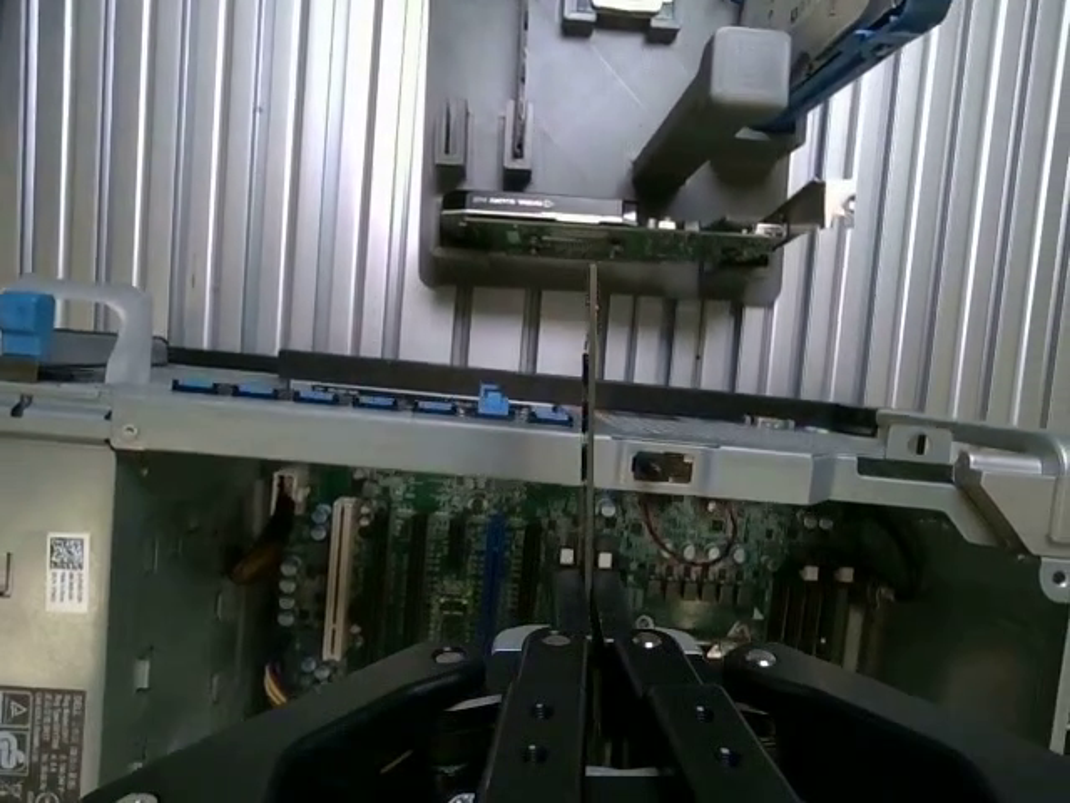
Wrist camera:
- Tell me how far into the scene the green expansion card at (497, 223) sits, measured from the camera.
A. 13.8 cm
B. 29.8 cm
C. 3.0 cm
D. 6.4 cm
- B
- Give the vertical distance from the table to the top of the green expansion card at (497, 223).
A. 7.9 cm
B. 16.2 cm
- A
